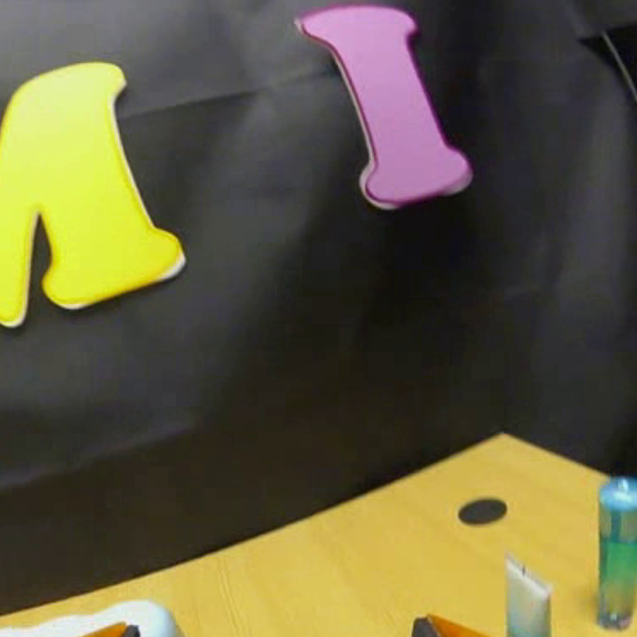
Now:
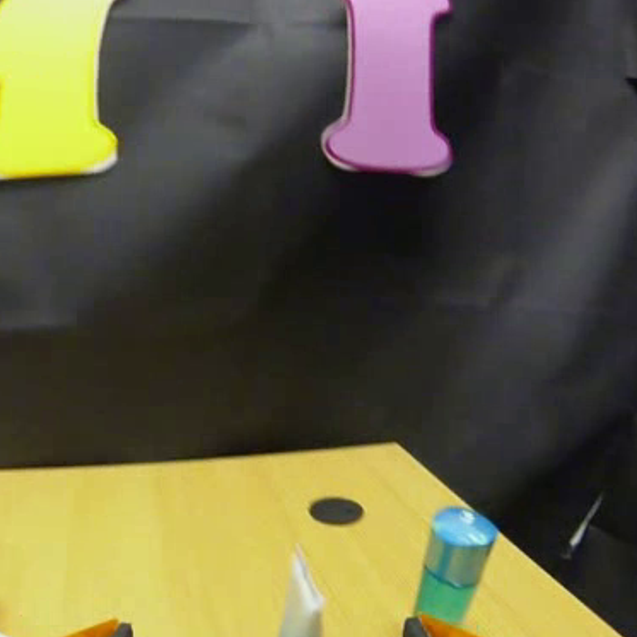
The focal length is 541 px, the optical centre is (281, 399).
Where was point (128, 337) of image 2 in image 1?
[255, 415]
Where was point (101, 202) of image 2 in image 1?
[184, 302]
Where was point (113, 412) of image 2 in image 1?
[262, 484]
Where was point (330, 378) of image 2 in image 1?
[438, 396]
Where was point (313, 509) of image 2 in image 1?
[462, 516]
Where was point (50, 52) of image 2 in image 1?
[76, 168]
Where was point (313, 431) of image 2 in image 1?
[431, 447]
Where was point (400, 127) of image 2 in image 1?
[421, 154]
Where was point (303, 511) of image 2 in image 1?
[454, 520]
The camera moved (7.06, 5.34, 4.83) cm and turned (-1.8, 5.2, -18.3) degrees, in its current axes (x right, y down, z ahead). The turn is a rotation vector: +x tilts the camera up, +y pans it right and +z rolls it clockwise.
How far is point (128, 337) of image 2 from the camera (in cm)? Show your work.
Same point in image 1: (255, 415)
Lens distortion: too large to triangulate
Depth by eye ≈ 51.5 cm
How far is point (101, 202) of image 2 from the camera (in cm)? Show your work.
Same point in image 1: (184, 302)
Lens distortion: too large to triangulate
Depth by eye ≈ 46.1 cm
